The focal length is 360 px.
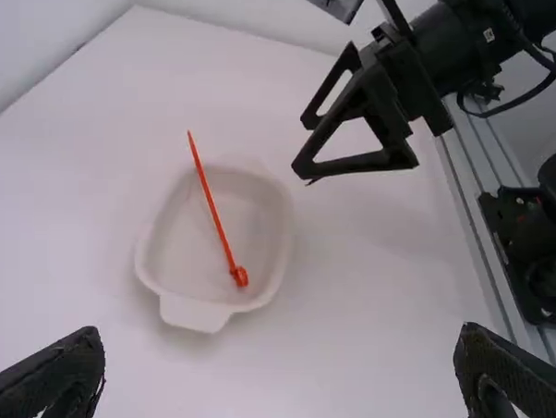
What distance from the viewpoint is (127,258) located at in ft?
1.232

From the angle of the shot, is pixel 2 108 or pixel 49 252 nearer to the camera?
pixel 49 252

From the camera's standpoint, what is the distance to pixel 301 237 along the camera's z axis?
44.4cm

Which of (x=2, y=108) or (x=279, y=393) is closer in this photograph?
(x=279, y=393)

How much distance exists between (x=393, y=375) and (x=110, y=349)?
266mm

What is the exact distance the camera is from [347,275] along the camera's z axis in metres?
0.419

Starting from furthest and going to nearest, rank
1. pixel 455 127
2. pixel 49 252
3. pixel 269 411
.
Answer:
pixel 455 127, pixel 49 252, pixel 269 411

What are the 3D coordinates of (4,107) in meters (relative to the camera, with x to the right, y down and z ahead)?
(-0.387, -0.143, 0.507)

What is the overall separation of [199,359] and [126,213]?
19.1 centimetres

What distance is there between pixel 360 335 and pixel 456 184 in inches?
12.97

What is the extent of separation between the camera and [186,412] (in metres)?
0.291

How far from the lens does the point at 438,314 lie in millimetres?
407

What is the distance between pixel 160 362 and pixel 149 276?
2.98 inches

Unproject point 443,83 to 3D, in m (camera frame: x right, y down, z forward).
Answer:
(0.108, -0.081, 0.234)

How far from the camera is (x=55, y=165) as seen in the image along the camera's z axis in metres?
0.443

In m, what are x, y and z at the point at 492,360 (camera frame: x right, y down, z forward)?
(0.047, 0.033, 0.078)

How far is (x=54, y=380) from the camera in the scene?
7.4 cm

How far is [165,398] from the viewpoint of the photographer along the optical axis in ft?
0.968

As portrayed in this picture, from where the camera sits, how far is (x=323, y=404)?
12.48 inches

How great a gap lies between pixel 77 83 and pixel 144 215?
29.9cm

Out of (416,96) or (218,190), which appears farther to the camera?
(218,190)

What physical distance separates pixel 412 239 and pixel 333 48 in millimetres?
554

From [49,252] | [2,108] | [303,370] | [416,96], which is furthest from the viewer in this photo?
[2,108]
